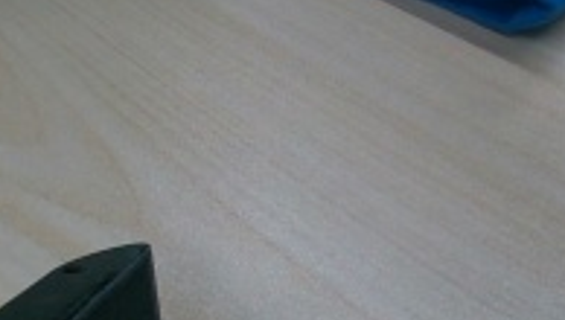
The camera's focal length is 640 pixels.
For this image, determine the depth of the point at (330, 228).
10.9 cm.

In this picture, how far from the camera is the point at (249, 190)?
11.7 cm.

How much distance separates the camera from the point at (548, 56)?
12.5 cm.

distance the point at (548, 56) and the point at (365, 190)
4.9 cm.

